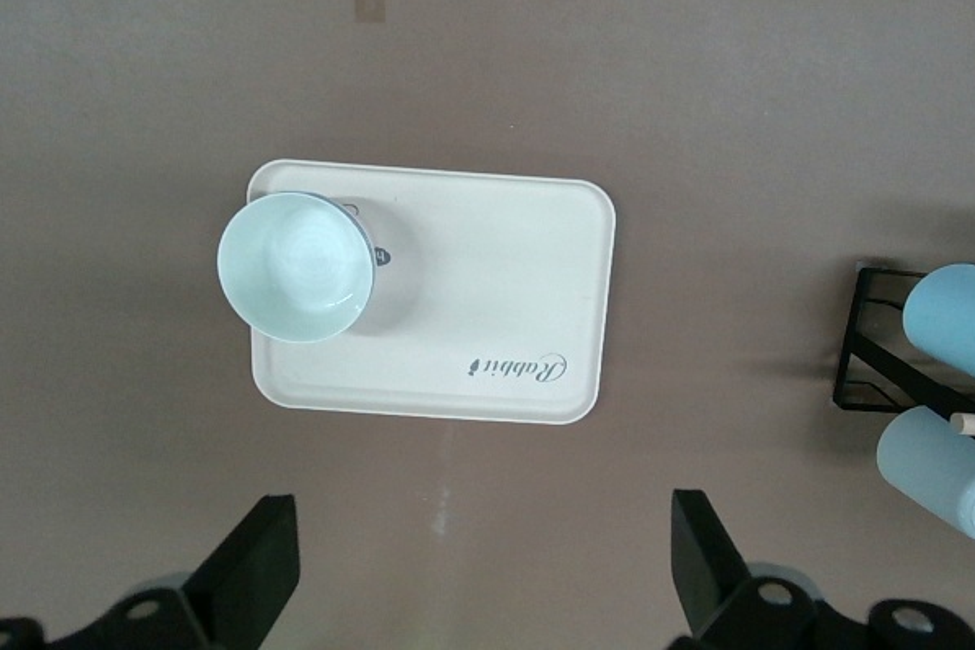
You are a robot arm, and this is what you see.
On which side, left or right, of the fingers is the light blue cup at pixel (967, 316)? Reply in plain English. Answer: From the hand's current position, the light blue cup at pixel (967, 316) is to the right.
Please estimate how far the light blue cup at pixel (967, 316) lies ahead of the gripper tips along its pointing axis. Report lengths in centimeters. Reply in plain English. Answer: Along the gripper's pointing direction, the light blue cup at pixel (967, 316) lies ahead of the fingertips by 26.7 cm.
